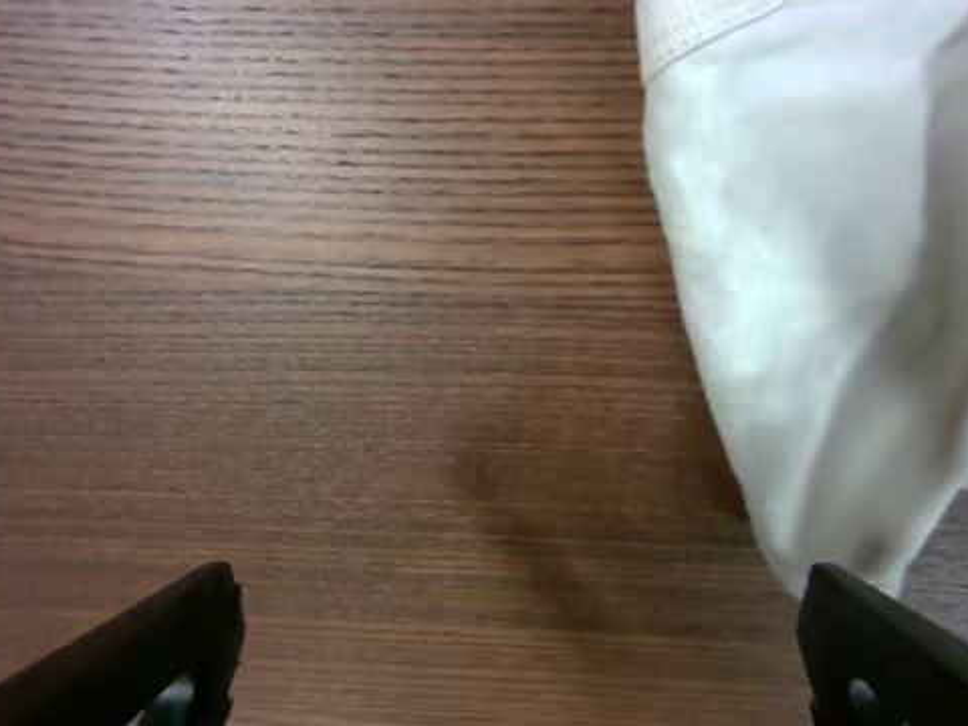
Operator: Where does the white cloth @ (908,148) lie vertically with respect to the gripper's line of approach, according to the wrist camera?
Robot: 5.5 cm up.
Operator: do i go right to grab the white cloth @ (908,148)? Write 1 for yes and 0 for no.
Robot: 1
